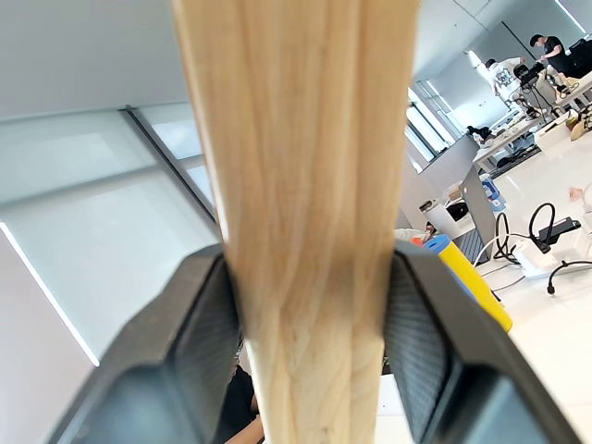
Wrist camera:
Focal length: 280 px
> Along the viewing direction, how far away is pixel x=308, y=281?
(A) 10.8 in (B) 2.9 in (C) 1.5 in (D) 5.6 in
B
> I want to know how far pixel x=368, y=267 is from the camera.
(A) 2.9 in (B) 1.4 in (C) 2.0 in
A
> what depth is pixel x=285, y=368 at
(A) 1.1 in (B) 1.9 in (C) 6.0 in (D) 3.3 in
D
